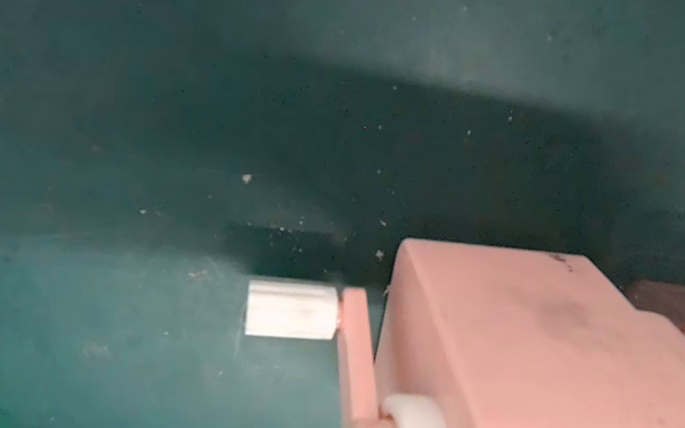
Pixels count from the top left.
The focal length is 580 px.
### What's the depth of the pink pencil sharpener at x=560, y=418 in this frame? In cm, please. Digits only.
8.2

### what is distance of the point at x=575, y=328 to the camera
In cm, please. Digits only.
10.6

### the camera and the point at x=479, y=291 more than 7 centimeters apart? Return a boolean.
true

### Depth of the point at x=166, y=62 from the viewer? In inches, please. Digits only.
4.8

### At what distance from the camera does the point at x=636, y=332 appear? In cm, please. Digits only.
10.8

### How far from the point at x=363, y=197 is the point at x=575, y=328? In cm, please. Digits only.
5.5

